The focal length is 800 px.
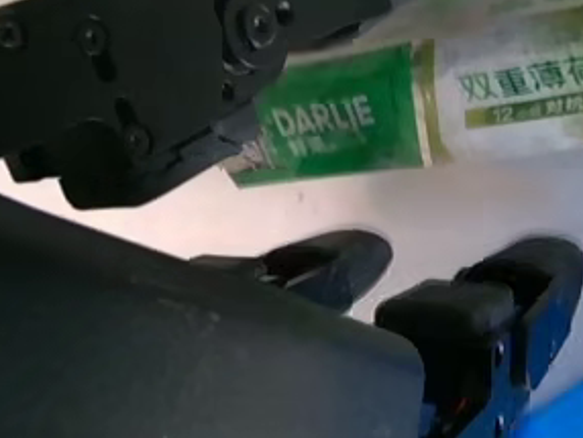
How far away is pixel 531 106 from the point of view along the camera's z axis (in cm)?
15.5

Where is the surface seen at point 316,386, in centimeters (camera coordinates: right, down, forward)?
(0.3, 1.7, 8.4)

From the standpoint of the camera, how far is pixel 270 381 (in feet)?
0.26

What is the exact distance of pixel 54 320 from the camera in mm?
63

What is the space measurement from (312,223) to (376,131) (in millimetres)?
96

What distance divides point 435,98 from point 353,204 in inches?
3.78

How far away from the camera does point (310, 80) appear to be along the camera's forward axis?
180mm

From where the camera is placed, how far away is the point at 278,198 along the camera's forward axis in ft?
0.86

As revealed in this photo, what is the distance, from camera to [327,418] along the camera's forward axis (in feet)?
0.28

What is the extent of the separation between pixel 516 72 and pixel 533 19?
0.036ft

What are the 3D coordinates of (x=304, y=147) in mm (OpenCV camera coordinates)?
(3, -17, 189)

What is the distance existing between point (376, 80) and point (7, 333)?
0.12 m

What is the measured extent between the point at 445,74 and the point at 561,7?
0.088ft

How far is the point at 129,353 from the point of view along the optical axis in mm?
67

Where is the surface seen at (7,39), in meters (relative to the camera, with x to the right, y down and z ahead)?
(-0.028, -0.018, 0.081)

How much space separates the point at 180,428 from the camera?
72mm

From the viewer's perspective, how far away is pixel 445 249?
264 millimetres
